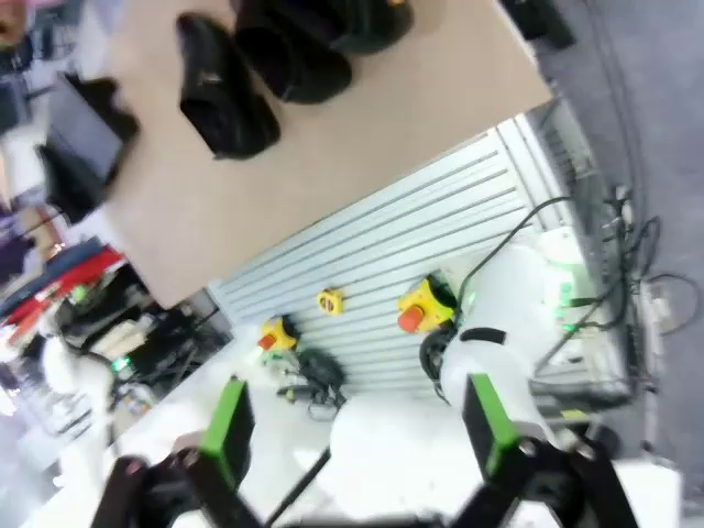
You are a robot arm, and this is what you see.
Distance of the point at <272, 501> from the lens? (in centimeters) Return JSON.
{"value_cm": 132.6}

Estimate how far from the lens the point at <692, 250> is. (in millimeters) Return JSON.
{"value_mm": 1011}

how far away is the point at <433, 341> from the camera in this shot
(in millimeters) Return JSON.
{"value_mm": 774}

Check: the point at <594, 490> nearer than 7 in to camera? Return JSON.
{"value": true}

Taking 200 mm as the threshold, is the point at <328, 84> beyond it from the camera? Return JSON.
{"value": true}

